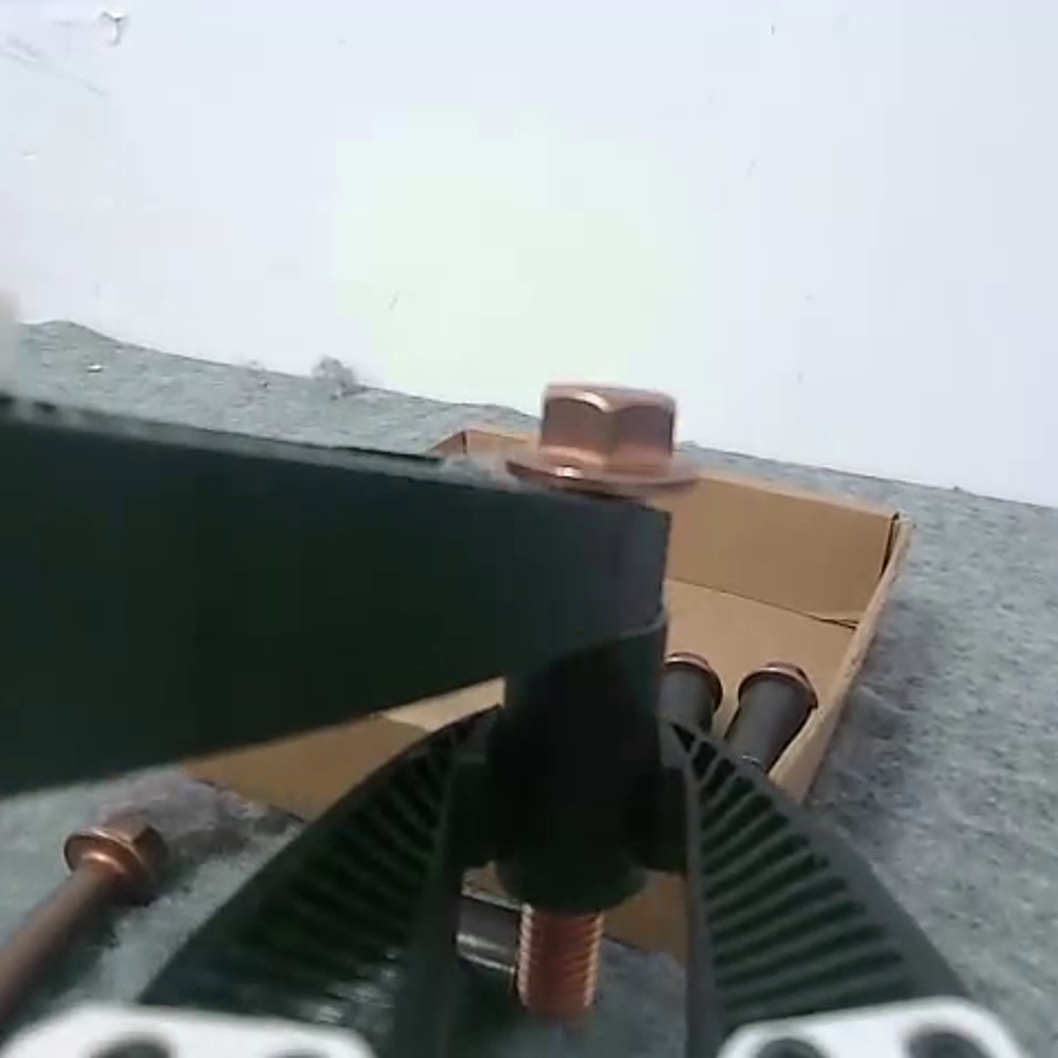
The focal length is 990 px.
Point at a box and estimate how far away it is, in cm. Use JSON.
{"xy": [783, 574], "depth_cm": 31.2}
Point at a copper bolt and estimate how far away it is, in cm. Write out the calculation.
Location: (558, 968)
Edges: (518, 961), (597, 969)
Size in the image = √((597 - 518)² + (969 - 961)²) = 79 px
Actual size ≈ 1.0 cm
Distance = focal length × actual size / size in the image = 990 × 1.0 / 79 = 12.5 cm
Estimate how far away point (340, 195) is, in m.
0.51
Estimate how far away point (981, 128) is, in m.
0.38
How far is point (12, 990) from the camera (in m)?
0.17
